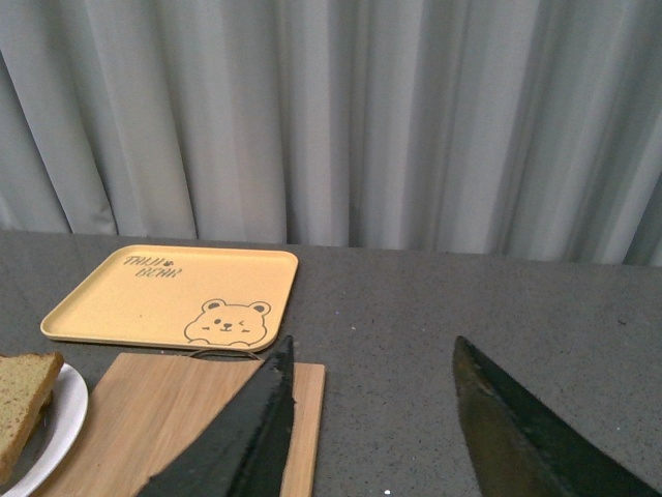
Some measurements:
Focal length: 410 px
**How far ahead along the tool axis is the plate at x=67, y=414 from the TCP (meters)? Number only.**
0.183

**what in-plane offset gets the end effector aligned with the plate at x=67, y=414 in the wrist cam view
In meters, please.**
left 0.260 and down 0.258

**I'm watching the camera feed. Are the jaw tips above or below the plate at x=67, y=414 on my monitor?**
above

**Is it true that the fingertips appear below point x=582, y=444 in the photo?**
no

